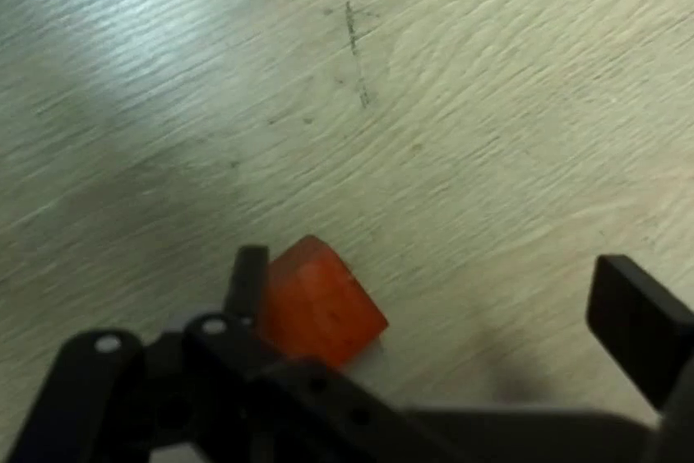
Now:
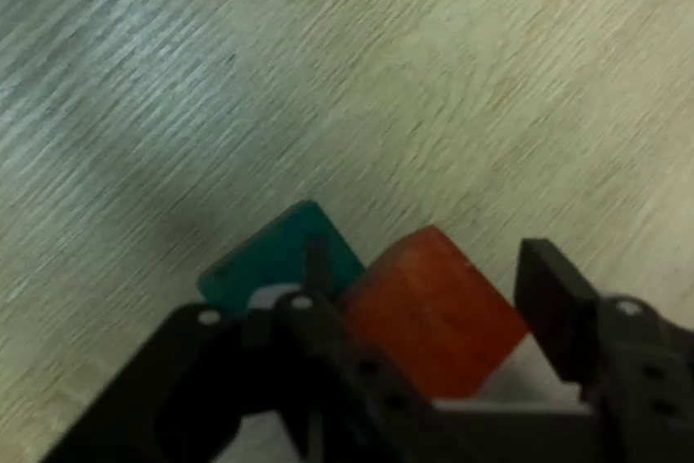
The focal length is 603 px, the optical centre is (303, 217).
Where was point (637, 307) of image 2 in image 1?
on the gripper
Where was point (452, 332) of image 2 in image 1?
moved
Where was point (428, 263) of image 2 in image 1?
moved
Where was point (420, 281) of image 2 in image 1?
moved
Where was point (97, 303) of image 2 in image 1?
out of view
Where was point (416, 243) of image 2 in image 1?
moved
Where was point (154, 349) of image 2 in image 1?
on the gripper
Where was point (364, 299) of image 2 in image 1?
moved
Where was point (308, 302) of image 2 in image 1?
on the gripper
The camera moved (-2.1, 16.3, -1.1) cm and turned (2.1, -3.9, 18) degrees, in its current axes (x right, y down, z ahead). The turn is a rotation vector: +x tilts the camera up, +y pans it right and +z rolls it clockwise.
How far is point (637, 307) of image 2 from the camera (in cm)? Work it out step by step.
Same point in image 1: it moves with the camera, so can't triangulate
Depth by eye ≈ 12.3 cm
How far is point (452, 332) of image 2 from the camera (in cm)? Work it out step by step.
Same point in image 1: it moved, so can't triangulate
Depth by eye ≈ 15.3 cm
